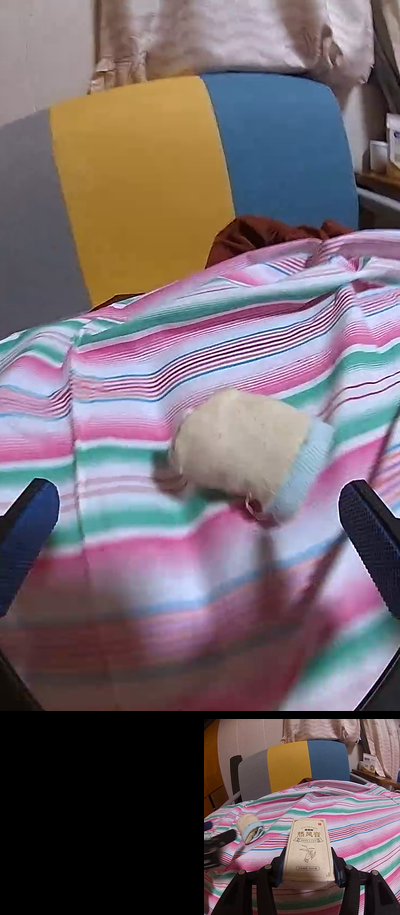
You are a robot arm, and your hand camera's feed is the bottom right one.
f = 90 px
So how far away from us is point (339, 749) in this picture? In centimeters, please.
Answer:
63.9 centimeters
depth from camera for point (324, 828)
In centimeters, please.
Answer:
12.1 centimeters
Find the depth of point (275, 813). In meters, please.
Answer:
0.257 meters
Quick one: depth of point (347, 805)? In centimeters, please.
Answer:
24.1 centimeters
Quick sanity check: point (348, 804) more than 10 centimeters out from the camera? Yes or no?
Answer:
yes
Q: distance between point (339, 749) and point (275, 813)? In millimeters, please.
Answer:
848 millimeters
